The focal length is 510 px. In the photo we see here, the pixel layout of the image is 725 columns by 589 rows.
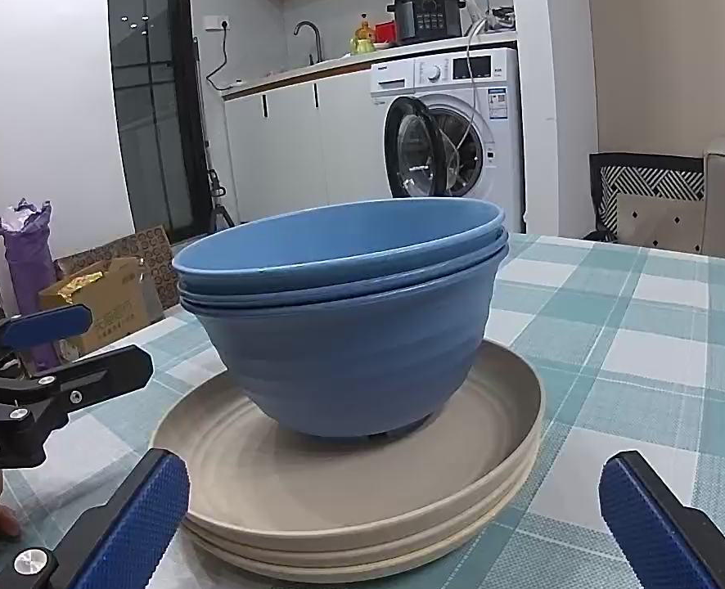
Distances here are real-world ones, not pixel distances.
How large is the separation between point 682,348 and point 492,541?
23.9cm

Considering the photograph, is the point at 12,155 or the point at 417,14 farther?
the point at 417,14

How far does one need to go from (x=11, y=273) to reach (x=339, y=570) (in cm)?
154.3

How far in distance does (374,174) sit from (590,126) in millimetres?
965

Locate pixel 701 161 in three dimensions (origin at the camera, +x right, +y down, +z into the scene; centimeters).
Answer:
(135.1, -55.5, 163.2)

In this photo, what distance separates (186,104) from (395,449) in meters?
2.819

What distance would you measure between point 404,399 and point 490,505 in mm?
64

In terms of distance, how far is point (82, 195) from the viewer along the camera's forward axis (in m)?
1.679

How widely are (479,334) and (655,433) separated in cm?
12.7

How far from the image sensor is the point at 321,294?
18.0 cm

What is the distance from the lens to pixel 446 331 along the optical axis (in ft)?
0.673

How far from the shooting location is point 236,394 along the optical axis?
305 mm

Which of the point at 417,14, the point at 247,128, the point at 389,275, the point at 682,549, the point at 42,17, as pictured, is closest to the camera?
the point at 682,549

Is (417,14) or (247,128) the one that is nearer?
(417,14)

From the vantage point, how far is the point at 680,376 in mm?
289

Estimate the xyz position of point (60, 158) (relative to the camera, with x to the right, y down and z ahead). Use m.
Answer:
(-1.135, -0.516, 1.580)

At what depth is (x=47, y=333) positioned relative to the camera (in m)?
0.259

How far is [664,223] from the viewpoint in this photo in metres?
1.838

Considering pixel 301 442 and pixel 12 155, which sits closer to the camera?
pixel 301 442

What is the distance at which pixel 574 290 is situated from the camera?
0.457 meters

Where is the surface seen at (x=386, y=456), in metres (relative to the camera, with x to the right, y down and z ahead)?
(0.012, 0.082, 0.245)

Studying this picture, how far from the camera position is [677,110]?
164.3 centimetres

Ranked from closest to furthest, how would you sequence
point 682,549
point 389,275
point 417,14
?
point 682,549 < point 389,275 < point 417,14
